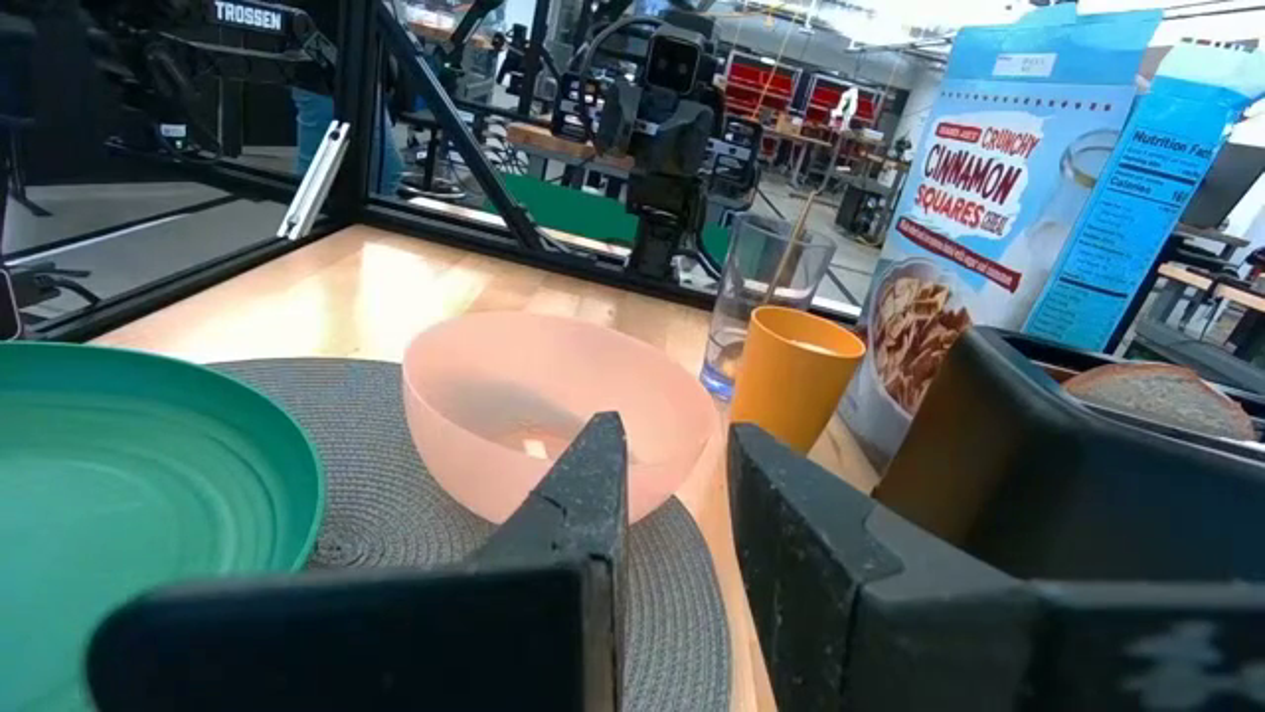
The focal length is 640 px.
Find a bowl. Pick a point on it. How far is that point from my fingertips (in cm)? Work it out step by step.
Where the fingertips would meet: pixel (692, 466), depth ≈ 10.9 cm
Bowl: pixel (510, 372), depth ≈ 42.3 cm
Forward = object depth - fingertip depth = 42.3 - 10.9 = 31.4 cm
Right of the fingertips ≈ -8.9 cm
Down from the fingertips ≈ -0.8 cm
Distance = √(forward² + right² + down²) = √(31.4² + (-8.9)² + (-0.8)²) = 32.6 cm
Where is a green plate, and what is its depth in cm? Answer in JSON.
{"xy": [165, 477], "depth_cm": 30.1}
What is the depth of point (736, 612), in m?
0.321
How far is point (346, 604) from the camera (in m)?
0.034
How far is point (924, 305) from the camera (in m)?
0.461
